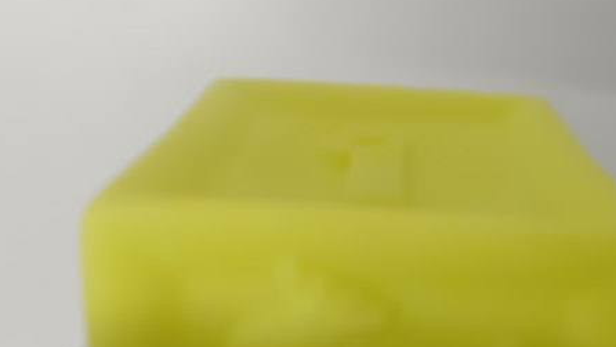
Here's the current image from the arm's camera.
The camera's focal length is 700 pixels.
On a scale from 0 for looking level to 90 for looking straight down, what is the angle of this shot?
Roughly 69 degrees.

